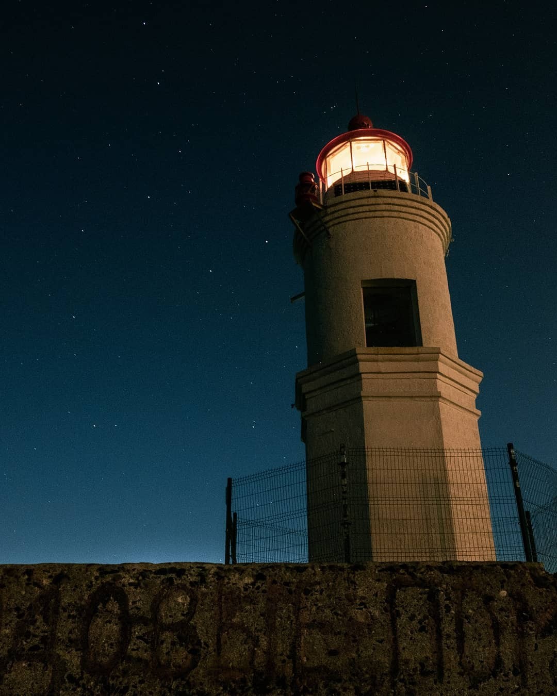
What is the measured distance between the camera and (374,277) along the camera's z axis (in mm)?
13172

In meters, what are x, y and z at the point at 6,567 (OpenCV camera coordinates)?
(-1.46, 1.18, 3.49)

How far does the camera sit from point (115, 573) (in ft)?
11.6

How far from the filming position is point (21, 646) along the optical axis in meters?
3.35

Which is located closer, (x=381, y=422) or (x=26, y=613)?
(x=26, y=613)

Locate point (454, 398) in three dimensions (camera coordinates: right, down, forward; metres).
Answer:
(3.34, 0.96, 12.39)

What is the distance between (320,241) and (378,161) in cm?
428

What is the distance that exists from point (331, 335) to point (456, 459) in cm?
340

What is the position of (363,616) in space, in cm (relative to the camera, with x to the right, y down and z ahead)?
(46, 144, 348)

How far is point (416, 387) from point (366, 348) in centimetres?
116

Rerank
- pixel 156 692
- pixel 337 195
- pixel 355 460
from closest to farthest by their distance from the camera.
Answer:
pixel 156 692, pixel 355 460, pixel 337 195

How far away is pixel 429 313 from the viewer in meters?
13.1

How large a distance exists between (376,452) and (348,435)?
667mm

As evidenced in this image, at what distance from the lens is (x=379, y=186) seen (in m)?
15.4

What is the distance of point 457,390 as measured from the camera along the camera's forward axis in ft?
41.4

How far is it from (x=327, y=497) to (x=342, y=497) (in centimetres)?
213

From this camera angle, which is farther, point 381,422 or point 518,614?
point 381,422

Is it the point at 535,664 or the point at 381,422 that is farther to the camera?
the point at 381,422

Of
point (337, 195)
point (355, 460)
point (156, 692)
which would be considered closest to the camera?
point (156, 692)

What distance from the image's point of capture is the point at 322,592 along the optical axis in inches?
138

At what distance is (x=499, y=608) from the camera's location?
3488 mm

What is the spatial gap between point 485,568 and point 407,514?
25.2 ft

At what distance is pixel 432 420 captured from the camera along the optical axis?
38.5 feet
